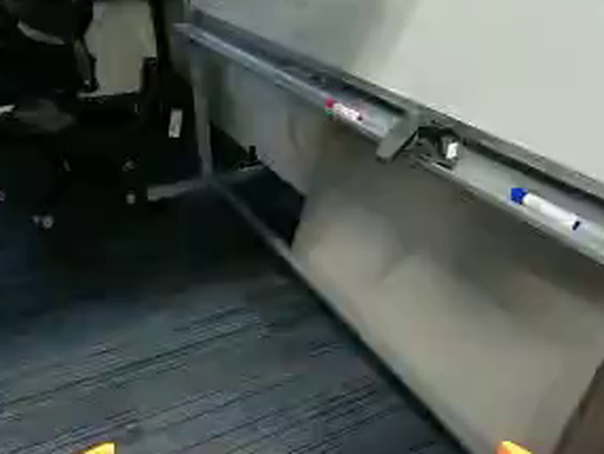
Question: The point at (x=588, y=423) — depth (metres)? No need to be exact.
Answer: 0.4

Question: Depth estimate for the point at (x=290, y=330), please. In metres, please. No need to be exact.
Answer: 1.5

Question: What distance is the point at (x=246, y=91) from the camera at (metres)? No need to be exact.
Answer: 2.4

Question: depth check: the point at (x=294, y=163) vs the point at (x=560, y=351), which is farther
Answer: point at (x=294, y=163)

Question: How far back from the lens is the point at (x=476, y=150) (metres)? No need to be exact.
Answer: 0.9

